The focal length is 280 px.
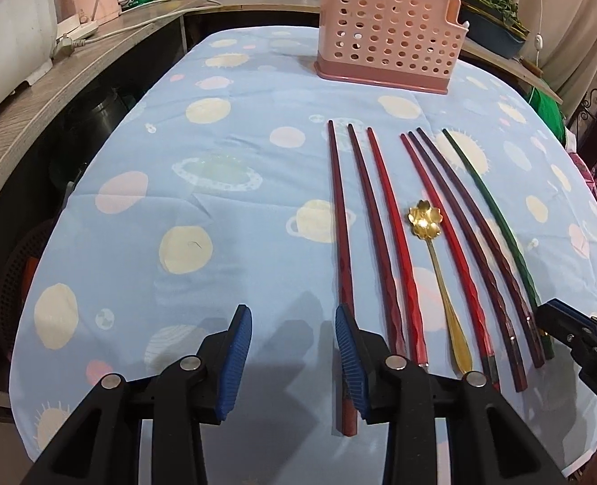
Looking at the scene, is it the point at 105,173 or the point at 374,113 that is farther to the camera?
the point at 374,113

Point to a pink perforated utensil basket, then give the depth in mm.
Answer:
(386,33), 233 mm

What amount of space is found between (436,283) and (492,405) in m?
0.11

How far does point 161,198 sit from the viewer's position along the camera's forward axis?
0.18 meters

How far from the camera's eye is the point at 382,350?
86 mm

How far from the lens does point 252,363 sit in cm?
13.0

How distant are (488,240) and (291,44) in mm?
396

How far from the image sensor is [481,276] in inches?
6.42

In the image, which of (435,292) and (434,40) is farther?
(434,40)

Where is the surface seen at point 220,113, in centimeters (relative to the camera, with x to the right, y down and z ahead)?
(-7.4, -12.3, 23.6)

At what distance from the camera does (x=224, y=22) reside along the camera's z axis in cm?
48.5

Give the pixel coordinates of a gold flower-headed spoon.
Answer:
[426,221]

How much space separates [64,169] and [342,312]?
1.814 feet

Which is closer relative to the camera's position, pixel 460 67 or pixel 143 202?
pixel 143 202

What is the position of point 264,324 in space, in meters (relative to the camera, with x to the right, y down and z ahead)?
(-0.018, 0.044, 0.141)

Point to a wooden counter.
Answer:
(23, 118)

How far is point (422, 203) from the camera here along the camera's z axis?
18.0cm

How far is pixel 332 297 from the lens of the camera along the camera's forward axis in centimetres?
15.2

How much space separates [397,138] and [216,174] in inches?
6.47

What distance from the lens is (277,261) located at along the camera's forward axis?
161mm
